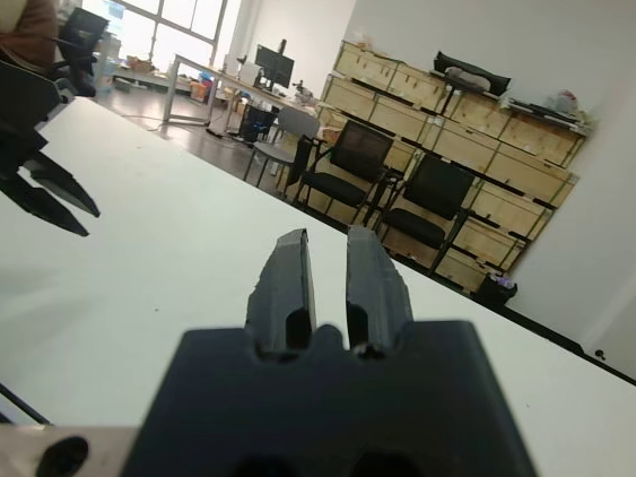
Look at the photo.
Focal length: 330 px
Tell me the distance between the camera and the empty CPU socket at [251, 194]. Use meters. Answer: There isn't an empty CPU socket in this view.
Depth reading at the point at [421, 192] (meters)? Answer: Around 2.74 meters.
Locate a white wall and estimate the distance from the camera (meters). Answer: [572, 27], 2.62 meters
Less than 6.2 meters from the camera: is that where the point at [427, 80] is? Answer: Yep.
